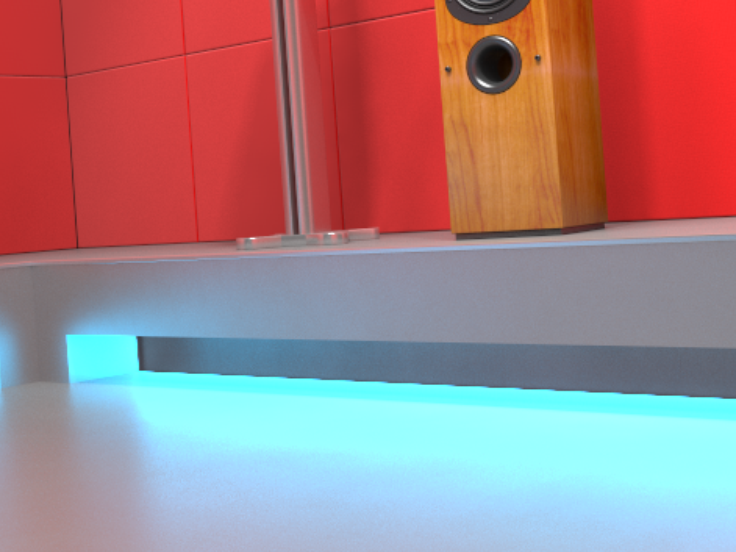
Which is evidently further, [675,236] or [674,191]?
[674,191]

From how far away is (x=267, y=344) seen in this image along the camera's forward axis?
107 inches

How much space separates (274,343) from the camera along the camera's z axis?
8.89 ft

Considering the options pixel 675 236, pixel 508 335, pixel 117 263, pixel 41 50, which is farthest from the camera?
pixel 41 50

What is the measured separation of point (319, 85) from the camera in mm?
2838

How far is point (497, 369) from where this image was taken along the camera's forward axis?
2.40m

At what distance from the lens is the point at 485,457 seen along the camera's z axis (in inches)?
69.9

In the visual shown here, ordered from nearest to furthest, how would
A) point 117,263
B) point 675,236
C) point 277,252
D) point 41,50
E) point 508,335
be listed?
point 675,236 → point 508,335 → point 277,252 → point 117,263 → point 41,50

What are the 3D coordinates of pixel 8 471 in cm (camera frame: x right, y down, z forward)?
(-48, 26, 184)

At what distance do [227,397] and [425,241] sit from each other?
0.45m

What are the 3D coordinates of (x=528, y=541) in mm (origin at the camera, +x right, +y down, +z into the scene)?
(149, 248, 1342)

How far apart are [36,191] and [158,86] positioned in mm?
485

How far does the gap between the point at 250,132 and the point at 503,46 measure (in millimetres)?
1238

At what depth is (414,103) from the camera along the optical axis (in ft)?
10.4

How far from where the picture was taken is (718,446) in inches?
69.7

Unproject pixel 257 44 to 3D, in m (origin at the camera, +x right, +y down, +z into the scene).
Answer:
(-0.28, -0.58, 3.46)

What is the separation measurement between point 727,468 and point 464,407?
61 centimetres

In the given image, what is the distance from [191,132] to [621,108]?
4.07 feet

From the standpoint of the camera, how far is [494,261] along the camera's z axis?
2.14 metres

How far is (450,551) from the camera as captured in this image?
1321mm

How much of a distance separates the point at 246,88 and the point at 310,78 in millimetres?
742

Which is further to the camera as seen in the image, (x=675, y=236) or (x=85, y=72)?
(x=85, y=72)

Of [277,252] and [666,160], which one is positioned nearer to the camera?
[277,252]
